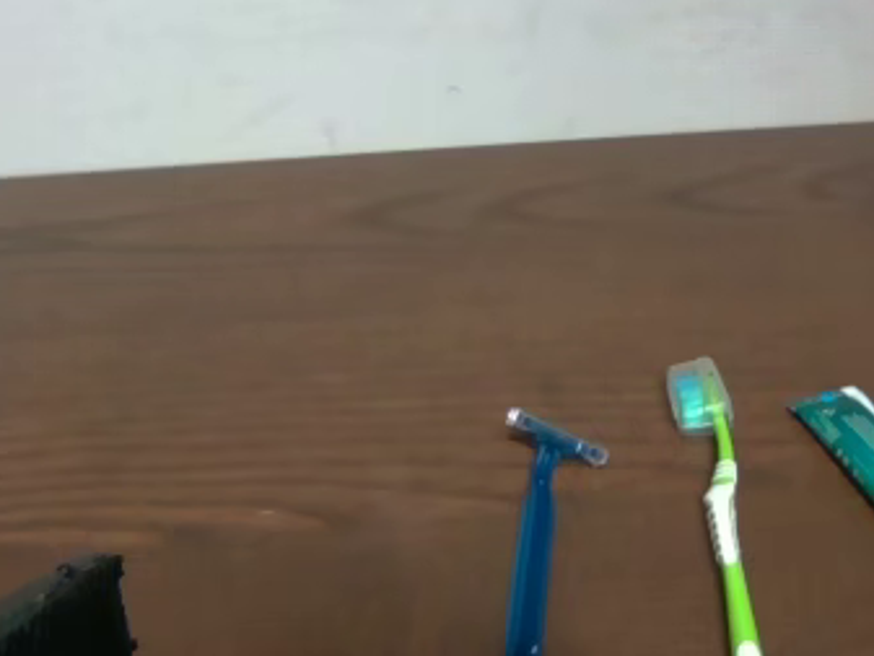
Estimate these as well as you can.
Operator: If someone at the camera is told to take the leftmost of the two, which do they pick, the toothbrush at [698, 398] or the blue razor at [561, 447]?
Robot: the blue razor
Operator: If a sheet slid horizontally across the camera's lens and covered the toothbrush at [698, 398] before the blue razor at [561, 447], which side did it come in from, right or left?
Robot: right
